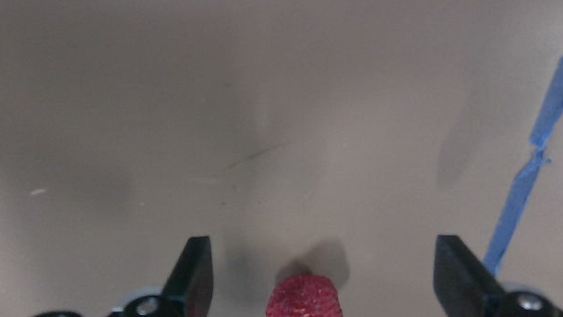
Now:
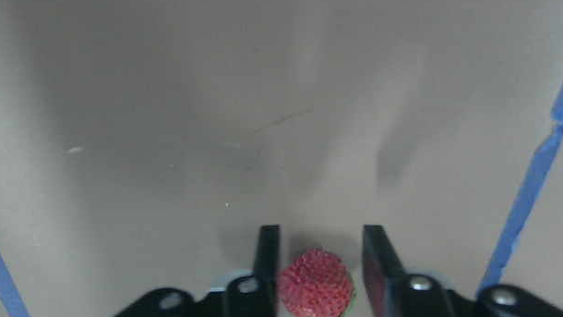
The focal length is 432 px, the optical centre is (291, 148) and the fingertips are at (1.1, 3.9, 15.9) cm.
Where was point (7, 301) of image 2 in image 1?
out of view
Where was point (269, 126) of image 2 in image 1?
[244, 160]
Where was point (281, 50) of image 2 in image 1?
[255, 85]
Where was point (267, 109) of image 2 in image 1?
[241, 144]
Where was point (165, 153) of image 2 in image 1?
[135, 191]
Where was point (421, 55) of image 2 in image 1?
[399, 87]
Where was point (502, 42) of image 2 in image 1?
[480, 72]
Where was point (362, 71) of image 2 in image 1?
[340, 104]
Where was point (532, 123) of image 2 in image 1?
[510, 149]
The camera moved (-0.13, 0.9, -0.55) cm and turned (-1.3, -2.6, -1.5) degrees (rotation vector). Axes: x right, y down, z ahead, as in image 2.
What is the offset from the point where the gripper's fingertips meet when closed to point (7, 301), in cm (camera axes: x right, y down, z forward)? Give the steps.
Same point in image 1: out of view, so can't triangulate
Depth by eye ≈ 20.6 cm
Right of the camera = (x - centre x) × depth / focal length = (7 - 291) × 20.6 / 432 = -13.5 cm
Down from the camera = (y - centre y) × depth / focal length = (301 - 148) × 20.6 / 432 = 7.3 cm
From the fingertips = (right, down, depth) - fingertips = (-13.5, 7.3, 20.6) - (1.1, 3.9, 15.9) = (-14.6, 3.4, 4.7) cm
Between the fingers? no
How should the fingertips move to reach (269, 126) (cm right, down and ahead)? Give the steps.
Same point in image 1: (244, 160)
Lens distortion: small
Without the rotation = (244, 160) rotated by (1.3, 2.6, 1.5) degrees = (264, 149)
Parallax in y = 149 - 126 = 23 px
Pixels from centre = 149 - 148 = 1 px
Depth = (focal length × move down - pixels from centre × move ahead) / parallax = (432 × 0.9 - 1 × (-0.55)) / 23 = (388.8 - (-0.55)) / 23 = 389.35 / 23 = 16.9 cm
Right of the camera = (x - centre x) × depth / focal length = (269 - 291) × 16.9 / 432 = -0.9 cm
Down from the camera = (y - centre y) × depth / focal length = (126 - 148) × 16.9 / 432 = -0.9 cm
From the fingertips = (right, down, depth) - fingertips = (-0.9, -0.9, 16.9) - (1.1, 3.9, 15.9) = (-2.0, -4.8, 1.0) cm
Between the fingers? no
